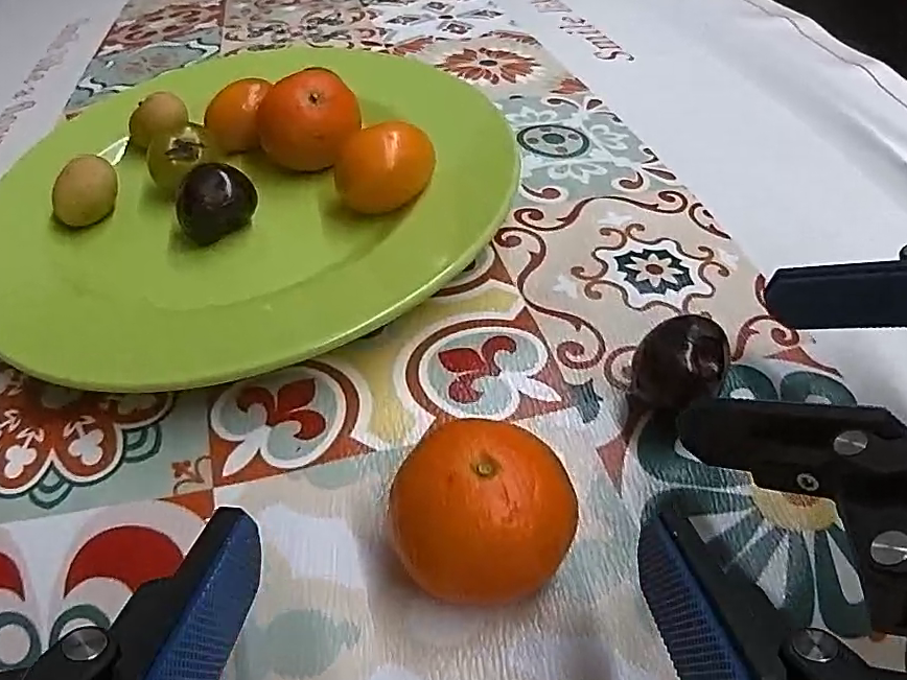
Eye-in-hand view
If you cut the photo in half but wanted to keep the part of the green plate located at <123, 310>, which half would you throw away, left or right? right
Suppose the left side of the image were blacked out. Would the part of the green plate located at <123, 310> be hidden? yes
